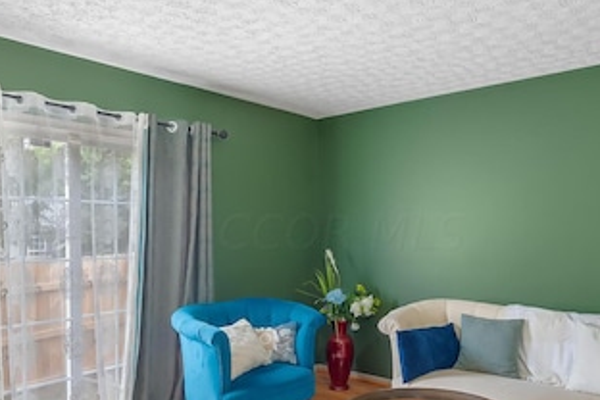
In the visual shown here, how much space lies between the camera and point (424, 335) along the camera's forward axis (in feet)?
10.9

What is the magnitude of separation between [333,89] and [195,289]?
1964 millimetres

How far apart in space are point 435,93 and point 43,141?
2.97m

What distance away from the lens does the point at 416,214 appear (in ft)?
14.2

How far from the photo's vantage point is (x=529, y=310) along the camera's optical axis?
10.9 feet

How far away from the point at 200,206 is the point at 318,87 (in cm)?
135

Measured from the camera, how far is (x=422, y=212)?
4296 mm

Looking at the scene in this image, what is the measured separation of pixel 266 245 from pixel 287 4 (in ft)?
7.95

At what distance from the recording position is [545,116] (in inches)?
141

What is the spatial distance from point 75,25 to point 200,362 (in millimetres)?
2137

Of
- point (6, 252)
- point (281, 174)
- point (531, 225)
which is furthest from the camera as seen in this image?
point (281, 174)

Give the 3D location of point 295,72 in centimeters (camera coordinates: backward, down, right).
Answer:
(-366, -92, -1)

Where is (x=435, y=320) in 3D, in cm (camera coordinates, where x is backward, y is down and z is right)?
(-376, 97, 110)

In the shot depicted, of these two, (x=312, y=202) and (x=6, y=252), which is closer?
(x=6, y=252)

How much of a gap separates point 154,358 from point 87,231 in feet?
3.36

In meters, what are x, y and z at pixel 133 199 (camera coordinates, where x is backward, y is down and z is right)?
(-3.57, 0.01, -1.15)

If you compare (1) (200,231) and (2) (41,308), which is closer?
(2) (41,308)

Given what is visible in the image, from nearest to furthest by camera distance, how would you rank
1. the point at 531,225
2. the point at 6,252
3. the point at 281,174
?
the point at 6,252, the point at 531,225, the point at 281,174

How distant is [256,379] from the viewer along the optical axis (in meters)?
3.23

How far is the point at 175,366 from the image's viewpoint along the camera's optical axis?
145 inches

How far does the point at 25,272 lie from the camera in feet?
10.1

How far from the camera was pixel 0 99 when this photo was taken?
3.00 m

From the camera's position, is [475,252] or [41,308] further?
[475,252]
